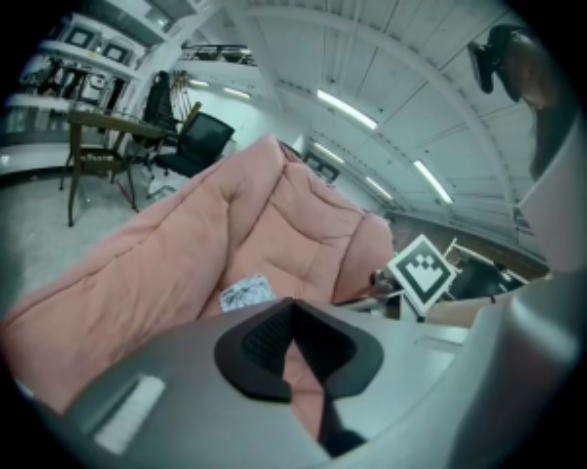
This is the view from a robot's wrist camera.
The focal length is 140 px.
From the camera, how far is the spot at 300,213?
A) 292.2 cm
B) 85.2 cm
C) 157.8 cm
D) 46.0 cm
D) 46.0 cm

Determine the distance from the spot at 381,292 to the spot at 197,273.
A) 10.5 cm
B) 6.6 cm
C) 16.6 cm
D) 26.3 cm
D) 26.3 cm

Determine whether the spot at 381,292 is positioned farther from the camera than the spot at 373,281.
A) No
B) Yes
A) No

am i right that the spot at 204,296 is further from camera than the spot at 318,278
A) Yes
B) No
B) No

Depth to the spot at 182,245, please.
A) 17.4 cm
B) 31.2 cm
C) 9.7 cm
A) 17.4 cm

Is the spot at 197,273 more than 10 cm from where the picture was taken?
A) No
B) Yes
B) Yes

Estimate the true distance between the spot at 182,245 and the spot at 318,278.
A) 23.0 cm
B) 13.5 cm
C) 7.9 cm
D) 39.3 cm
D) 39.3 cm

